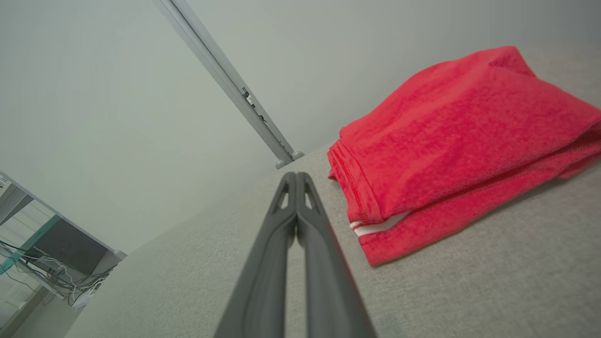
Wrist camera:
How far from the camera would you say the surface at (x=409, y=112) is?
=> Approximately 0.238m.
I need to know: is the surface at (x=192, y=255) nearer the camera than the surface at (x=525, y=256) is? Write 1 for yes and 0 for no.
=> 0
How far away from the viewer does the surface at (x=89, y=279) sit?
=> Approximately 1.687m.
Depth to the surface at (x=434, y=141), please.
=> Approximately 0.198m.
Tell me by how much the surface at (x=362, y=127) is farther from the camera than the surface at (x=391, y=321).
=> Approximately 0.106m.
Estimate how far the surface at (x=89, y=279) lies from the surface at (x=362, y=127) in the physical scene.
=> Approximately 2.363m.
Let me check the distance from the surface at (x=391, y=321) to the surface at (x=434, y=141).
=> Approximately 0.147m.
